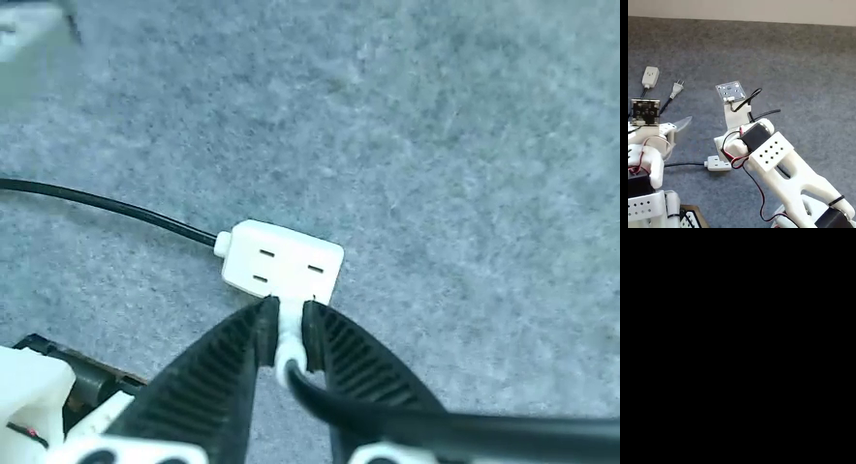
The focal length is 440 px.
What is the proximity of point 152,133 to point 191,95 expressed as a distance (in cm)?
2.6

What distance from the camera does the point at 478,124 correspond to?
18.3 centimetres

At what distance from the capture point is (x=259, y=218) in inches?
8.07

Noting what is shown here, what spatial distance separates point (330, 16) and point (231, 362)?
152 millimetres

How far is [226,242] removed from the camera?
199mm

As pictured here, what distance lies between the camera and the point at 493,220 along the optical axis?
18.8cm

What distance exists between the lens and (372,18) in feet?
0.604

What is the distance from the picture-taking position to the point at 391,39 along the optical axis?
0.604 ft

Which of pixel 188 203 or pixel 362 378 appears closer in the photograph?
pixel 362 378

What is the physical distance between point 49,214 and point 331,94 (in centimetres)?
15.4

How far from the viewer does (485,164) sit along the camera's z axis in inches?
7.29

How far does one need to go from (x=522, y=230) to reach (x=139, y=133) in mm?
179

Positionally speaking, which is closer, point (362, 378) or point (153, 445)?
point (153, 445)

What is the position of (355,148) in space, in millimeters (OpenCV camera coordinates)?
(16, -37, 193)

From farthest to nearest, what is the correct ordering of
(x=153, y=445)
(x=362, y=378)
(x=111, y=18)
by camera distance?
(x=111, y=18) > (x=362, y=378) > (x=153, y=445)

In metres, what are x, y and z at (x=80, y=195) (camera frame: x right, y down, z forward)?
(-0.115, -0.018, 0.211)

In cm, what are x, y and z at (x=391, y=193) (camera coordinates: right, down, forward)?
(3.1, -1.7, 19.3)

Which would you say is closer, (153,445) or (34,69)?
(153,445)

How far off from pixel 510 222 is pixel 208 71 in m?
0.148

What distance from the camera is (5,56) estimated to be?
0.212 metres

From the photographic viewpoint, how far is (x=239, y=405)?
0.297 ft

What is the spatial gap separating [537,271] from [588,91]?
0.076 meters

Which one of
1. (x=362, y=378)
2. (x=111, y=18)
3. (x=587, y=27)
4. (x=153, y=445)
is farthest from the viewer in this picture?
(x=111, y=18)
